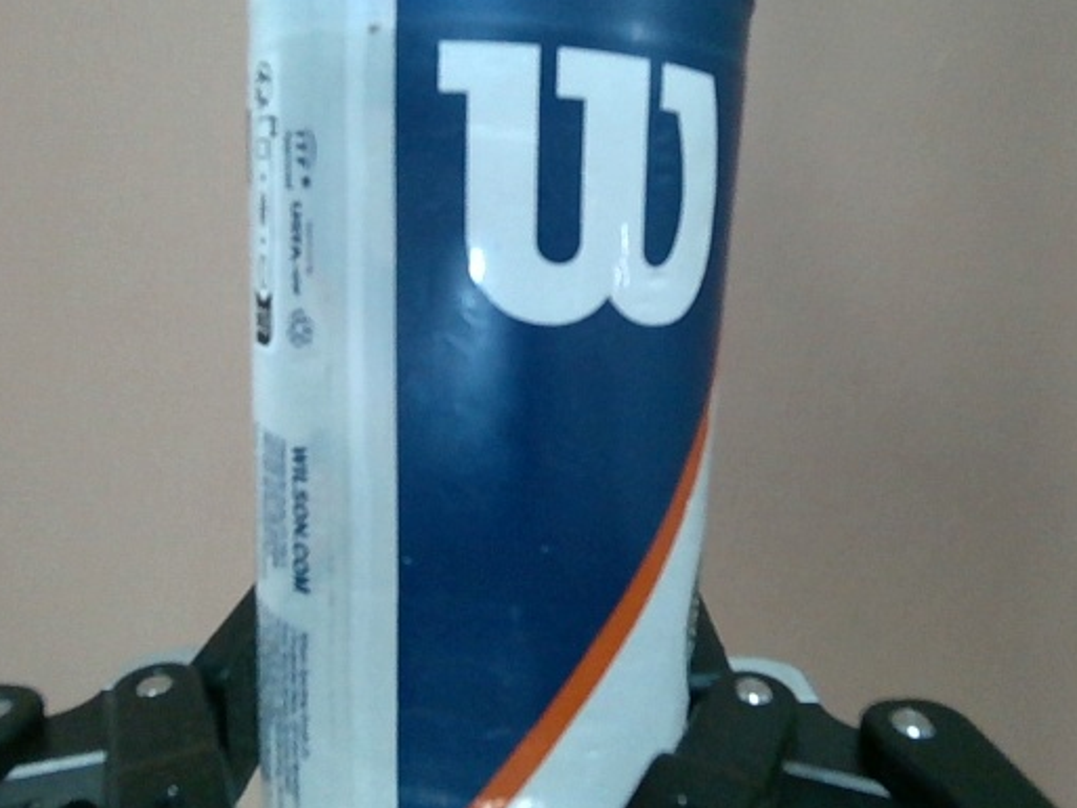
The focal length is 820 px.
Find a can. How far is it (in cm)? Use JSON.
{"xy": [500, 380], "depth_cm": 8.9}
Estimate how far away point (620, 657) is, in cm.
9.8
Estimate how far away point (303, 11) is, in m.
0.089
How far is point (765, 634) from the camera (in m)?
0.288
